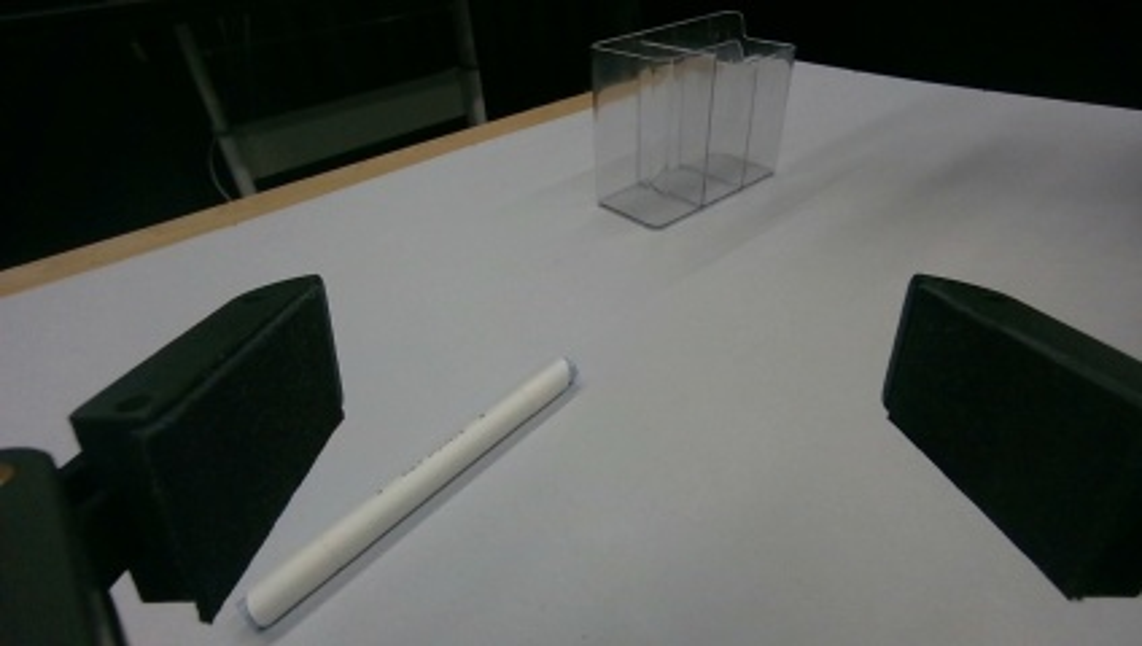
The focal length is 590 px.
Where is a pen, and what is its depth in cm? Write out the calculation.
Position in the image: (416, 491)
Opposite edges: (249, 616), (570, 362)
Span in pixels = √((570 − 249)² + (616 − 362)²) = 409 px
Real span ≈ 14.4 cm
Depth = focal length × real span / span in pixels = 590 × 14.4 / 409 = 20.8 cm
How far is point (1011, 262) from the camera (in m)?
0.32
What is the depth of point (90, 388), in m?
0.28
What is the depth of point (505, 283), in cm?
33.5
